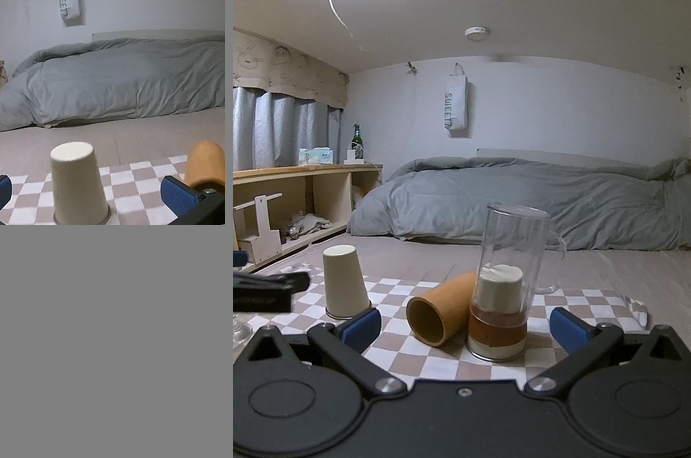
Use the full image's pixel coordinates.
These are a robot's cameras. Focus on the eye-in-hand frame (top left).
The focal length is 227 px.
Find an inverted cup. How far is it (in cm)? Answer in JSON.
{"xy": [80, 183], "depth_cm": 27.4}
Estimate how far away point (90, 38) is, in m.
1.292
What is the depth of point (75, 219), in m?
0.282
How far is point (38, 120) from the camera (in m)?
0.980
